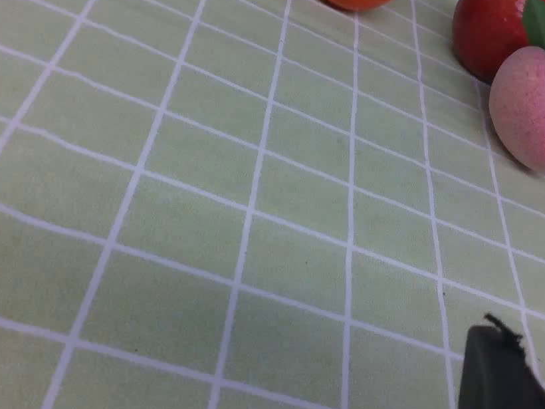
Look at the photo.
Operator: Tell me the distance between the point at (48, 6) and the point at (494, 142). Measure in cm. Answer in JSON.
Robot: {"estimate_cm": 26.6}
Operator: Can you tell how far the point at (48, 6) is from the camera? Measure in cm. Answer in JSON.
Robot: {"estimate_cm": 28.5}
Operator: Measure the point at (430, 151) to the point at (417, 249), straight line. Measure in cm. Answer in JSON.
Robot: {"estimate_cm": 8.0}
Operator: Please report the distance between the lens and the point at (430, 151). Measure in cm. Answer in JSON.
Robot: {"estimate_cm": 34.0}
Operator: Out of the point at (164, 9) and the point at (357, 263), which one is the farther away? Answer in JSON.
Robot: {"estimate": "point at (164, 9)"}
